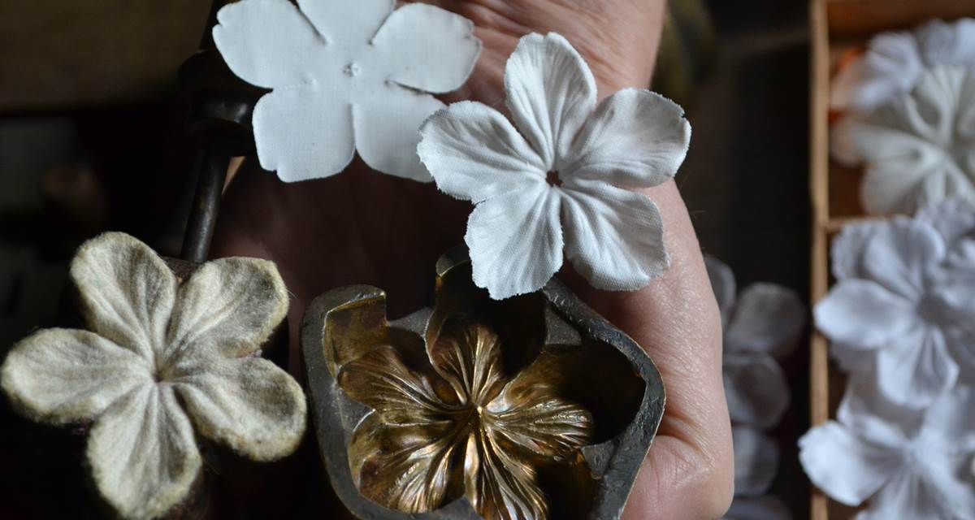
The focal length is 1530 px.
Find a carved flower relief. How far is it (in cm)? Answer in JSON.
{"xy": [457, 427], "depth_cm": 26.7}
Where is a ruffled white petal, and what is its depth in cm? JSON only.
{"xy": [549, 95], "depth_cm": 28.7}
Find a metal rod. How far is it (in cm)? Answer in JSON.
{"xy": [205, 203], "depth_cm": 28.7}
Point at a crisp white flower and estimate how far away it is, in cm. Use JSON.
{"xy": [557, 174], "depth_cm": 28.8}
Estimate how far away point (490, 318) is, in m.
0.283
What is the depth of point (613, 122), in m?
0.285
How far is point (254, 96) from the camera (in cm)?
30.0
